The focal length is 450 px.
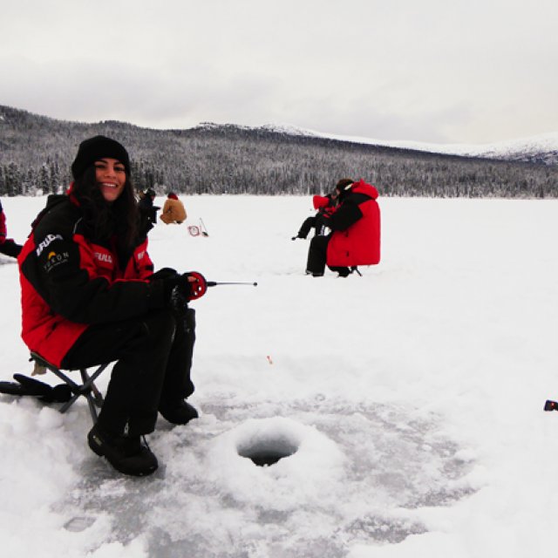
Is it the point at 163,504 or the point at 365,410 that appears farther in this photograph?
the point at 365,410

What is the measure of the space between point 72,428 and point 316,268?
16.3 feet

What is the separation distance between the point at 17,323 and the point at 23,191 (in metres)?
73.0

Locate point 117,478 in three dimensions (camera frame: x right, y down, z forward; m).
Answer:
(-0.86, 1.06, 2.42)

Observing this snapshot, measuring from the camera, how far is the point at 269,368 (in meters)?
3.69

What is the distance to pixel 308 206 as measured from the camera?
91.5 feet

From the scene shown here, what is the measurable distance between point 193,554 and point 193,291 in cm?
125

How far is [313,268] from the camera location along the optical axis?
7258mm

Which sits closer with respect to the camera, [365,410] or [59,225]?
[59,225]

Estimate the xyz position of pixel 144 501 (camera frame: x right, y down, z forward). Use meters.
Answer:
(-0.67, 1.10, 2.24)

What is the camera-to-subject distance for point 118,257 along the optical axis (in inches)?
105

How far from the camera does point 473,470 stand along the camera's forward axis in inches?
95.0

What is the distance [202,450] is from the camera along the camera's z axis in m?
2.66

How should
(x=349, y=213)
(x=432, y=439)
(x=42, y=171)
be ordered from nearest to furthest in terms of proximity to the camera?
(x=432, y=439)
(x=349, y=213)
(x=42, y=171)

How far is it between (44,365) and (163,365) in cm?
77

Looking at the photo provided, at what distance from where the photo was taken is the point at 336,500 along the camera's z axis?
2.24 metres

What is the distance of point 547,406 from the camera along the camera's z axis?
2.83 m

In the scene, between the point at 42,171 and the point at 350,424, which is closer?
the point at 350,424

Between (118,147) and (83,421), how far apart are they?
5.54ft

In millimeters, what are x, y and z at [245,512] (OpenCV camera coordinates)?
(-160, 1111, 2160)

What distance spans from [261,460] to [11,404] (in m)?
1.57

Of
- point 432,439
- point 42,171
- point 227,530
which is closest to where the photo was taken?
point 227,530

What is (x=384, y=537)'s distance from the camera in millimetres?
2004
